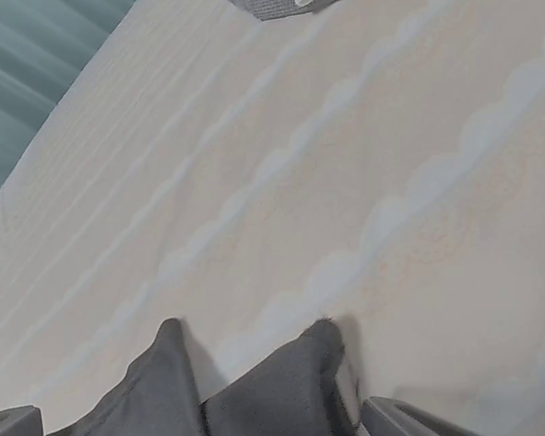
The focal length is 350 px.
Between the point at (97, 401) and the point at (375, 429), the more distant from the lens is the point at (97, 401).
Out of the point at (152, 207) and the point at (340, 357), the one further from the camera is the point at (152, 207).
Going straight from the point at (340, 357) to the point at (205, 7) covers 45.6 centimeters.
